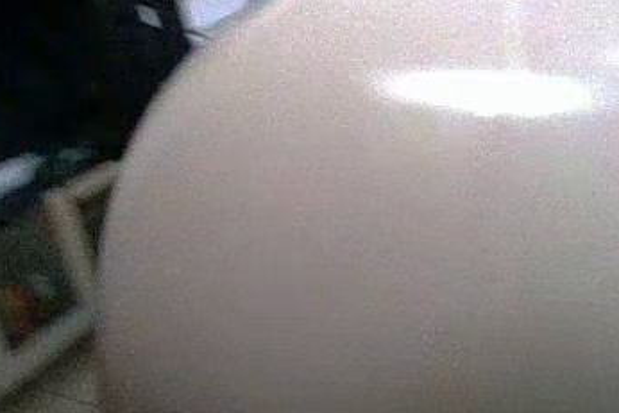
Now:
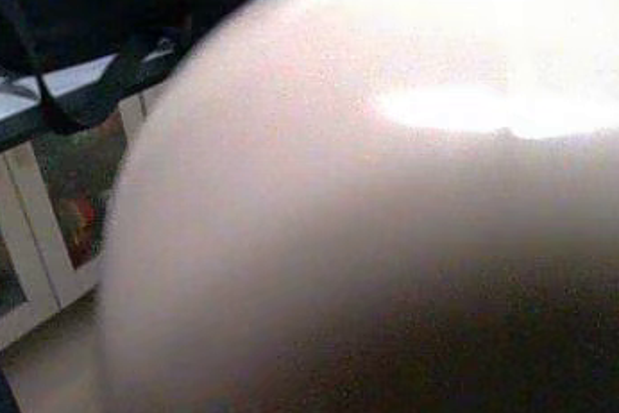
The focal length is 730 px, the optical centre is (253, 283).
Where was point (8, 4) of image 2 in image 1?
out of view
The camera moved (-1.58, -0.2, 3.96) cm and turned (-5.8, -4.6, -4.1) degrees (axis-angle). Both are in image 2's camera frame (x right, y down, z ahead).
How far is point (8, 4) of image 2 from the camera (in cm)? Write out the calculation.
Match in image 1: out of view, so can't triangulate
Estimated depth ≈ 57.3 cm
